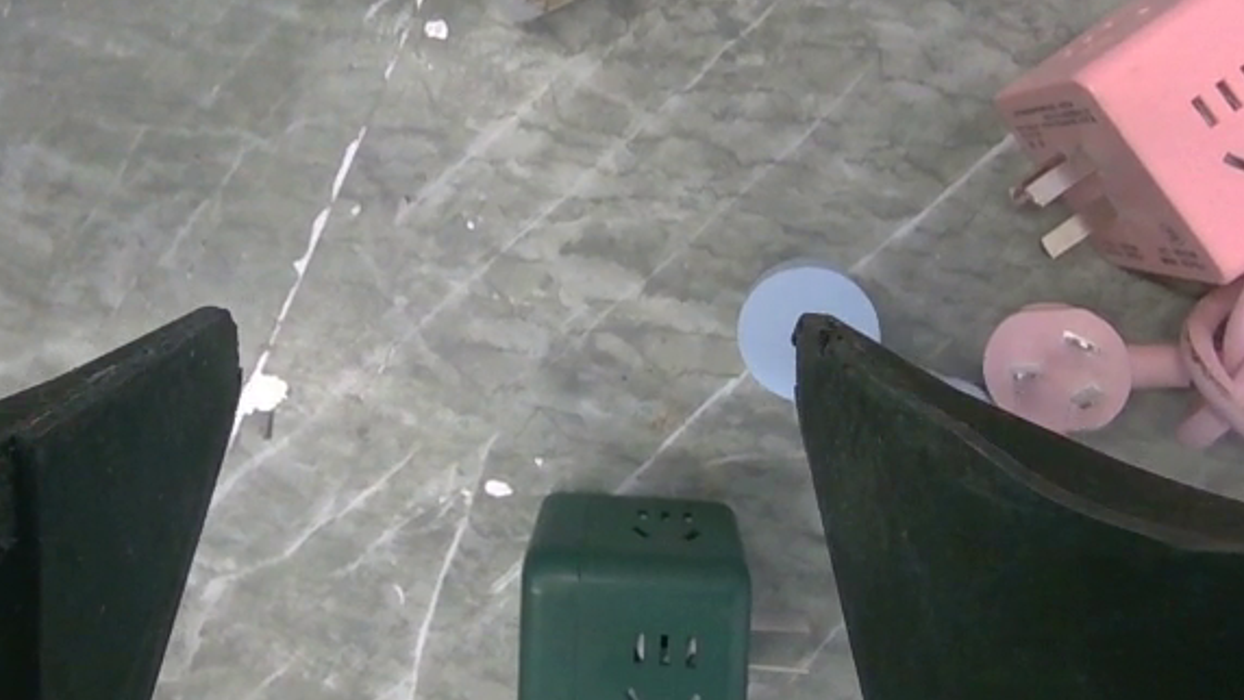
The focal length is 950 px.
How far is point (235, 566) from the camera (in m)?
0.303
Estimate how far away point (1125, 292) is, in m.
0.272
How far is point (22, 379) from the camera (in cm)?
30.8
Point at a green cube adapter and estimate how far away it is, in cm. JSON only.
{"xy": [636, 570], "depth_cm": 23.7}
